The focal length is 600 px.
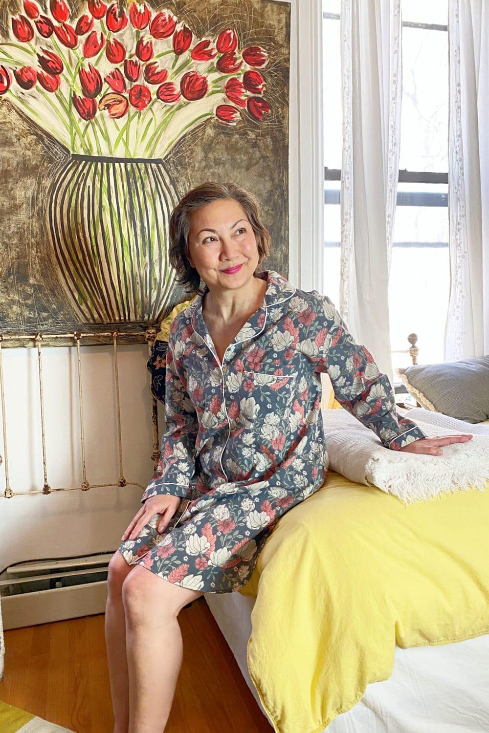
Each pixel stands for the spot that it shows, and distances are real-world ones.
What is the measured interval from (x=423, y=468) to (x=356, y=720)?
21.8 inches

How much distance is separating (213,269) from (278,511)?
0.63 meters

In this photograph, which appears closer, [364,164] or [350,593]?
[350,593]

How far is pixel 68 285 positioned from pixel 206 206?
0.81 m

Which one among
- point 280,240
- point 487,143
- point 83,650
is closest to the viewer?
point 83,650

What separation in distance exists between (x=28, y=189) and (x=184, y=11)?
862 millimetres

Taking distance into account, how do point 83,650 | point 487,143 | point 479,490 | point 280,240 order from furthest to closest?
point 487,143, point 280,240, point 83,650, point 479,490

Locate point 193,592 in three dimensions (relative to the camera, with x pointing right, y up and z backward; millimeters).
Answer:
(-113, -506, -1338)

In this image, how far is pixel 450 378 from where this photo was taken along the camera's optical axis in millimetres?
2426

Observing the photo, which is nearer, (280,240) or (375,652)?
(375,652)

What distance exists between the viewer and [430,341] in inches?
116

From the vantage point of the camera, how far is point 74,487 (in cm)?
223

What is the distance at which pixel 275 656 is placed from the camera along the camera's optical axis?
3.82ft

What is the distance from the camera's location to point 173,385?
1.73 meters

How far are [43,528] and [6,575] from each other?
0.21 meters

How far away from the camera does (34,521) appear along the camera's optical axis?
221 cm

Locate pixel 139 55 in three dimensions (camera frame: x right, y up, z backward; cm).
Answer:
(-37, 111, -212)

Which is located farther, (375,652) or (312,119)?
(312,119)

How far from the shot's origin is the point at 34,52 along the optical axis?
79.3 inches

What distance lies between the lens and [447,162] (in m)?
2.86

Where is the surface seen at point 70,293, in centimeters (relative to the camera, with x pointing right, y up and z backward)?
(-63, 26, -215)

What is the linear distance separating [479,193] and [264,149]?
3.82 ft

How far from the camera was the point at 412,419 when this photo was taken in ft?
6.95
